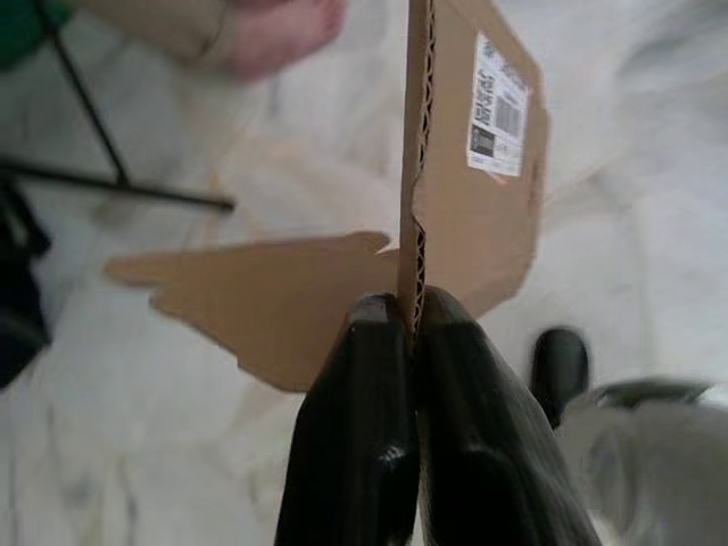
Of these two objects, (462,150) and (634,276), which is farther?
(634,276)

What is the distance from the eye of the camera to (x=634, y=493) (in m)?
0.26

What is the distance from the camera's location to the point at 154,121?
876 millimetres

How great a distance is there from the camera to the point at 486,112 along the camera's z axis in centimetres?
15.7

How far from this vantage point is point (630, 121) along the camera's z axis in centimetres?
63.2

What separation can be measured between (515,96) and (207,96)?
80.0 cm

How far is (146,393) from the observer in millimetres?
806

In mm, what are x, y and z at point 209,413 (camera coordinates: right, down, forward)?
(-258, 233, 771)

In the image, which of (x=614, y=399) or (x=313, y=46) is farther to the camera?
(x=313, y=46)

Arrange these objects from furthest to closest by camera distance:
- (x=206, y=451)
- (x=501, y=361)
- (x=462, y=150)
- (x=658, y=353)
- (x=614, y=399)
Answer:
(x=206, y=451)
(x=658, y=353)
(x=614, y=399)
(x=462, y=150)
(x=501, y=361)

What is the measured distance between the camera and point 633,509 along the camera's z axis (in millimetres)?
253

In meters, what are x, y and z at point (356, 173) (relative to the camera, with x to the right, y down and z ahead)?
(-0.013, -0.165, 0.760)

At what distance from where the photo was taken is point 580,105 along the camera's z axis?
65.4 cm

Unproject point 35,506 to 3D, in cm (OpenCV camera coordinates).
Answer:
(-58.7, 41.6, 82.8)

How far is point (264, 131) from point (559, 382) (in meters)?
0.62

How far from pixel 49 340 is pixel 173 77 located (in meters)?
0.55

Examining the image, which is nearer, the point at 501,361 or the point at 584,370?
the point at 501,361

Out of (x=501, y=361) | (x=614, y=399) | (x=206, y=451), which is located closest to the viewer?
(x=501, y=361)

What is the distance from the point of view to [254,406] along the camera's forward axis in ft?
2.44

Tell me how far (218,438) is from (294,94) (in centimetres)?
60.1

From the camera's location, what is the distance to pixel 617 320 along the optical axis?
600 mm

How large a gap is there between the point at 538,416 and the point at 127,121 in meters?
1.01

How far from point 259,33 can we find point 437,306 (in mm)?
825
